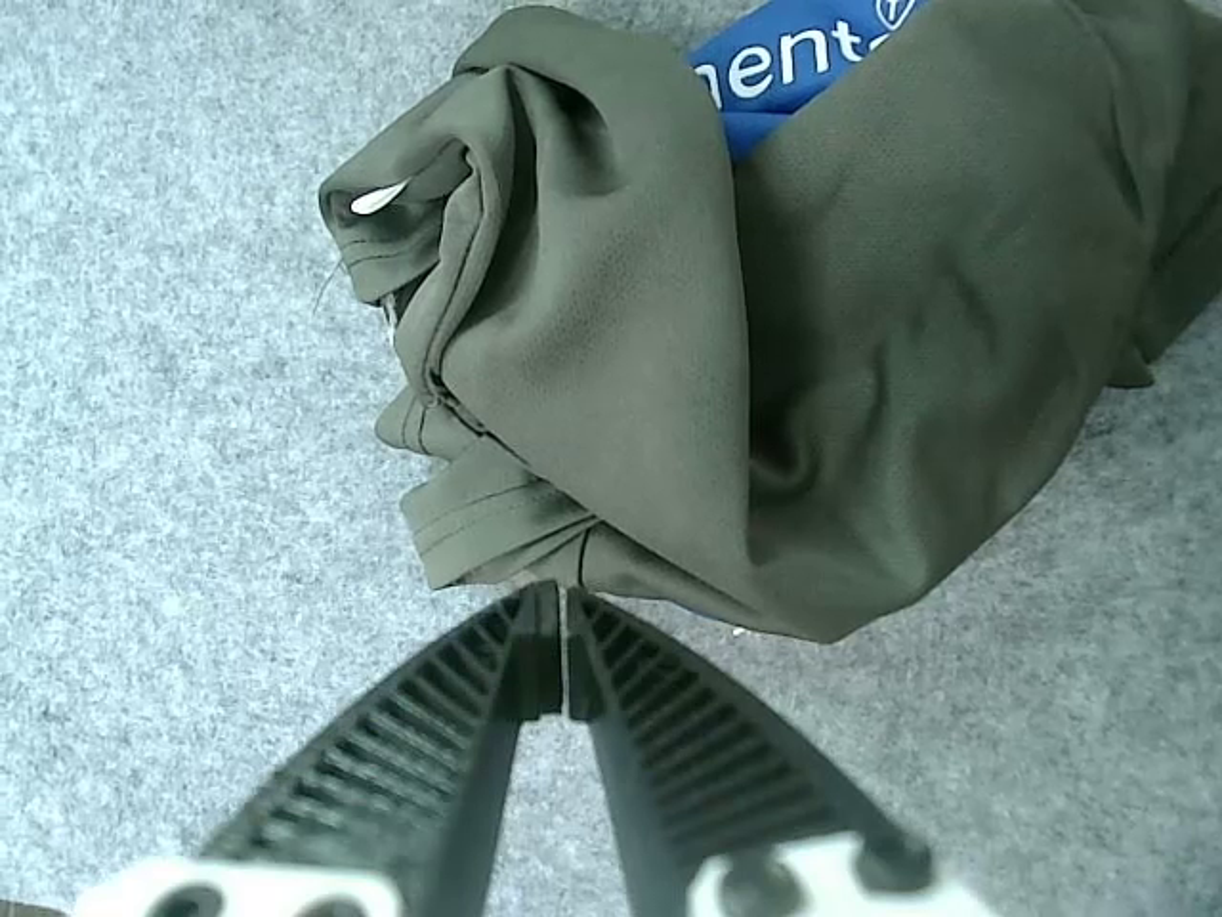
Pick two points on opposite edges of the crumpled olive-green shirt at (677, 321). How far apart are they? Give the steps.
Real size ≈ 20.8 cm
Edges: (392, 321), (1192, 321)
Apparent size = 1192 − 392 = 800 px
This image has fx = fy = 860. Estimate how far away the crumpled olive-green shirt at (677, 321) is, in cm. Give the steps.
Distance from the camera = focal length × real size ÷ apparent size = 860 × 20.8 ÷ 800 = 22.4 cm
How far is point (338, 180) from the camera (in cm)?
24.5
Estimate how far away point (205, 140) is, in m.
0.317
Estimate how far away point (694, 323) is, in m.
0.178
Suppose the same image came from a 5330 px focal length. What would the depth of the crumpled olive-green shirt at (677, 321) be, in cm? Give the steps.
Distance from the camera = focal length × real size ÷ apparent size = 5330 × 20.8 ÷ 800 = 138.6 cm
